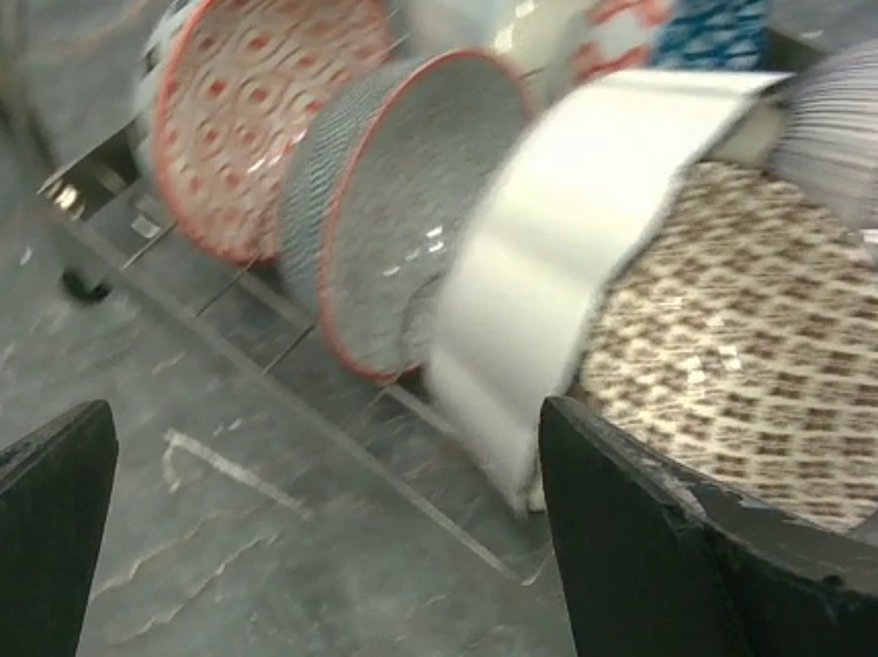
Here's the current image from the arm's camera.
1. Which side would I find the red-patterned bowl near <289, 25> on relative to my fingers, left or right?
Left.
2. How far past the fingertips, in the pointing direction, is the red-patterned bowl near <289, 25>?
0.217 m.
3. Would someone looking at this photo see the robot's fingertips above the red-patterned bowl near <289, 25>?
No.
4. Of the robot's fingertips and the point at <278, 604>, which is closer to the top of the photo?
The robot's fingertips.
